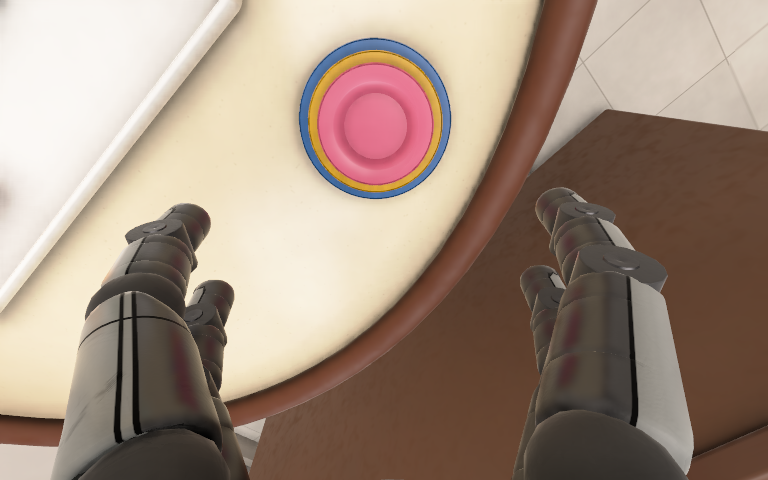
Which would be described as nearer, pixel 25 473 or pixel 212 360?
pixel 212 360

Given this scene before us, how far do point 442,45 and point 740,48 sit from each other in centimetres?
125.2

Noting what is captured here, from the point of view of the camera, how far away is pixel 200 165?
278mm

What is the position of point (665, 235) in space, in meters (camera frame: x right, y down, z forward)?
(0.522, -0.008, 0.579)

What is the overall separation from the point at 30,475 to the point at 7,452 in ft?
0.386

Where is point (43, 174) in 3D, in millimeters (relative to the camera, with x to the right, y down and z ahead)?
(-297, -57, 272)

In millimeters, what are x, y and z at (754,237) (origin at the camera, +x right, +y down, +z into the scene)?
(566, -4, 477)

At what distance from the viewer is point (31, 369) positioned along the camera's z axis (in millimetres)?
387

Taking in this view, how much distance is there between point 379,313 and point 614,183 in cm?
70.5

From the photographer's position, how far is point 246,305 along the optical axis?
352 mm

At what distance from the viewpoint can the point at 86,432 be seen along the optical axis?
0.135 feet

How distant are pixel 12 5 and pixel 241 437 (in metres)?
1.952

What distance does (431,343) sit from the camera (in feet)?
2.881

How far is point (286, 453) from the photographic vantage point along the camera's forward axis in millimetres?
1090

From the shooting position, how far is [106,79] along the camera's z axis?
0.789ft

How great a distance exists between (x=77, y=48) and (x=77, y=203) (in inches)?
4.80

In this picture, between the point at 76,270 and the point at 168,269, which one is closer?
the point at 168,269

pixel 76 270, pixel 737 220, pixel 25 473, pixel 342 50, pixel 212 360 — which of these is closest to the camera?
pixel 212 360

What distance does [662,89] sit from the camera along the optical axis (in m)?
0.946

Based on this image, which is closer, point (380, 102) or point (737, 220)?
point (380, 102)

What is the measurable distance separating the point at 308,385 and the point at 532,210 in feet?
2.567

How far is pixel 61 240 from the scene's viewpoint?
307 mm

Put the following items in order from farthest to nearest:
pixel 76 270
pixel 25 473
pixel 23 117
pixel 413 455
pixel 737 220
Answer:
pixel 25 473 > pixel 413 455 > pixel 737 220 > pixel 76 270 > pixel 23 117
